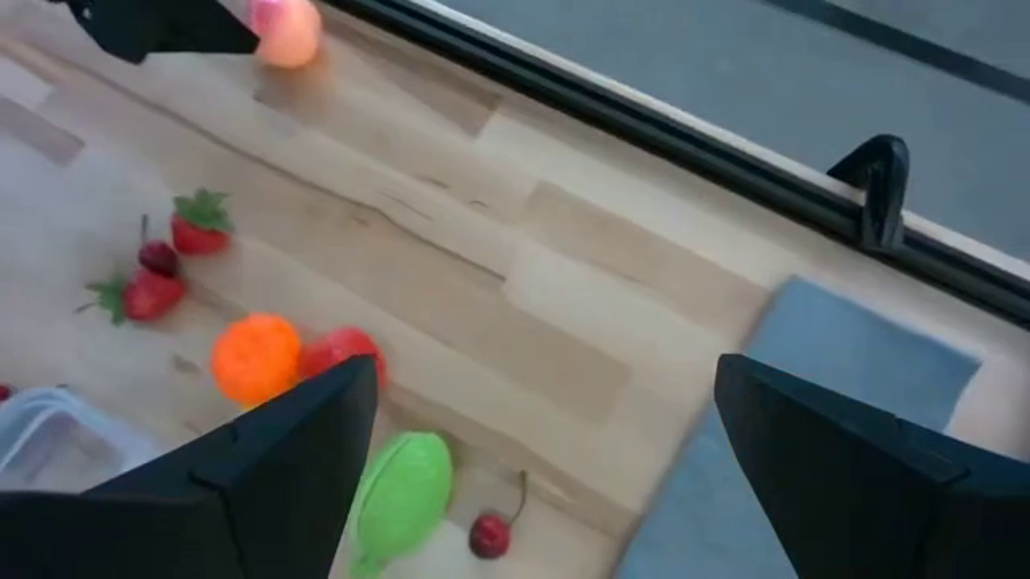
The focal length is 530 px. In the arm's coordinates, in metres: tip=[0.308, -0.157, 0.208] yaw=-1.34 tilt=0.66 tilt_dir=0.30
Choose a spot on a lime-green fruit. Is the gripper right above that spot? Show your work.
Lime-green fruit: pixel (403, 497)
Going straight down, the gripper lands at: (552, 423)
Error right in the picture ≈ -0.077 m
Error up in the picture ≈ -0.038 m
Picture right, in the arm's axes = (cos(yaw), sin(yaw)) = (cos(-1.34), sin(-1.34)) = (0.229, -0.973)
Picture up, in the arm's axes = (-sin(yaw), cos(yaw)) = (0.973, 0.229)
Move = error right × picture right + error up × picture up = -0.077 × (0.229, -0.973) + (-0.038) × (0.973, 0.229) = (-0.055, 0.066) m
Goal = tip + move = (0.308, -0.157) + (-0.055, 0.066) = (0.253, -0.091) m
Length of the move = √((-0.055)² + 0.066²) = 0.086 m
Lined up (within 0.02 m)? 0.086 ≥ 0.02, so no
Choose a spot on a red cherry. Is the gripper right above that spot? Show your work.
Red cherry: pixel (491, 531)
Going straight down, the gripper lands at: (552, 423)
Error right in the picture ≈ -0.034 m
Error up in the picture ≈ -0.058 m
Picture right, in the arm's axes = (cos(yaw), sin(yaw)) = (cos(-1.34), sin(-1.34)) = (0.229, -0.973)
Picture up, in the arm's axes = (-sin(yaw), cos(yaw)) = (0.973, 0.229)
Move = error right × picture right + error up × picture up = -0.034 × (0.229, -0.973) + (-0.058) × (0.973, 0.229) = (-0.064, 0.020) m
Goal = tip + move = (0.308, -0.157) + (-0.064, 0.020) = (0.244, -0.137) m
Length of the move = √((-0.064)² + 0.020²) = 0.067 m
Lined up (within 0.02 m)? 0.067 ≥ 0.02, so no
